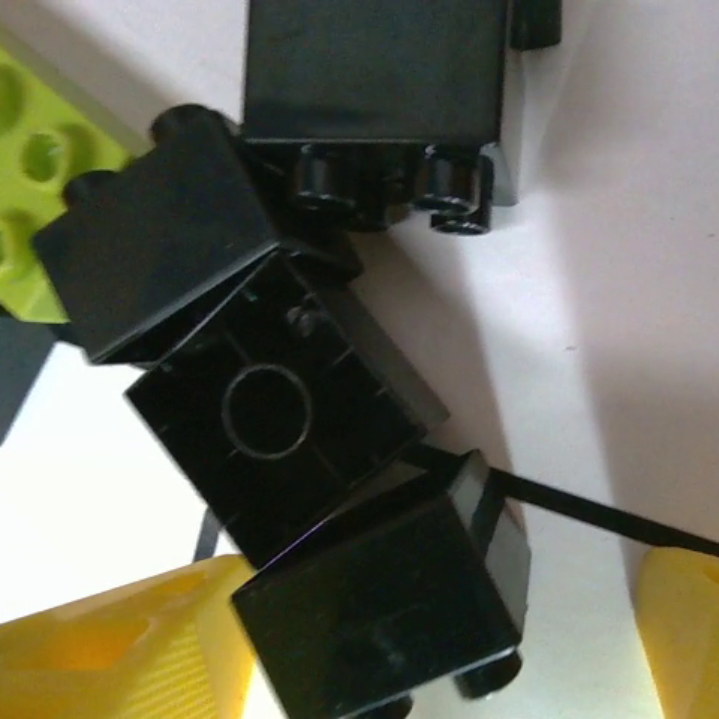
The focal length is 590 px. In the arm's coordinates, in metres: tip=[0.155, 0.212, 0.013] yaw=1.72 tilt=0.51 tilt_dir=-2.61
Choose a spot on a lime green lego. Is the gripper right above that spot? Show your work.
Lime green lego: at (24, 141)
Spot straight below the gripper: (448, 584)
Gap right in the picture ≈ -0.061 m
Gap up in the picture ≈ 0.070 m
Picture right, in the arm's axes = (cos(yaw), sin(yaw)) = (cos(1.72), sin(1.72)) = (-0.149, 0.989)
Picture up, in the arm's axes = (-sin(yaw), cos(yaw)) = (-0.989, -0.149)
Move = gap right × picture right + gap up × picture up = -0.061 × (-0.149, 0.989) + 0.070 × (-0.989, -0.149) = (-0.060, -0.071) m
Goal = tip + move = (0.155, 0.212) + (-0.060, -0.071) = (0.095, 0.141) m
Length of the move = √((-0.060)² + (-0.071)²) = 0.093 m
Lined up (within 0.02 m)? 0.093 ≥ 0.02, so no
